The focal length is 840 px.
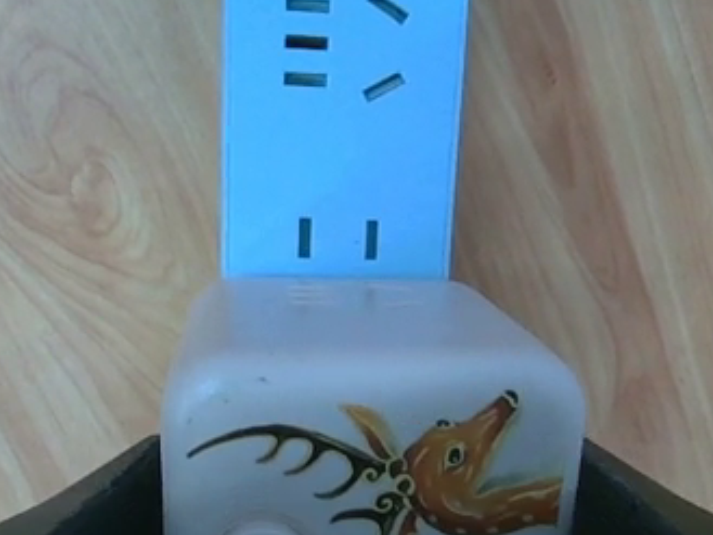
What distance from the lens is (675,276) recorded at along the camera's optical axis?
0.649 ft

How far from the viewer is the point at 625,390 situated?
0.661ft

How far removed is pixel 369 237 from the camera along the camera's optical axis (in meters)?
0.16

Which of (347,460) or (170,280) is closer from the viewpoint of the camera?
(347,460)

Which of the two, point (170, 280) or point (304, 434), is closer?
point (304, 434)

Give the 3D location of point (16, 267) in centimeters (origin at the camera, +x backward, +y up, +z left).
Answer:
(-18.0, 0.0, 7.2)

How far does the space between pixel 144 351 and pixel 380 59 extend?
3.24 inches

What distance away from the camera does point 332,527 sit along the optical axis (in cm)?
10.5

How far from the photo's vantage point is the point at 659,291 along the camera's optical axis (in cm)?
19.8

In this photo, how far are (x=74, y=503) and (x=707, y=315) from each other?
15.4cm

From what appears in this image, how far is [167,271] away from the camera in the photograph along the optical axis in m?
0.18

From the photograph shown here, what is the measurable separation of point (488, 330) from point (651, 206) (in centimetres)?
9.3

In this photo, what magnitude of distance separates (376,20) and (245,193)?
38mm

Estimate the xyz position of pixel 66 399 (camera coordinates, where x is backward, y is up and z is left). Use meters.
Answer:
(-0.186, -0.030, 0.065)

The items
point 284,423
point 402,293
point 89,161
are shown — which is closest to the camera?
point 284,423

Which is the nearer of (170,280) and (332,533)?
(332,533)

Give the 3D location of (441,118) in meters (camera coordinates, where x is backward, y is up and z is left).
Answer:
(-0.157, 0.027, -0.016)

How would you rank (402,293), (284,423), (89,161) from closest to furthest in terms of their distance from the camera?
(284,423), (402,293), (89,161)

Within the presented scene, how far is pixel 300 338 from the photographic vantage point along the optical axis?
0.11 metres

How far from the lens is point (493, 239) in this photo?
0.626 feet

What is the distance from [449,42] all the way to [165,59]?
6.0cm

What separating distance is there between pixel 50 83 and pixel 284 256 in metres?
0.06

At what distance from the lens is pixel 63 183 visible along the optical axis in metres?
0.18
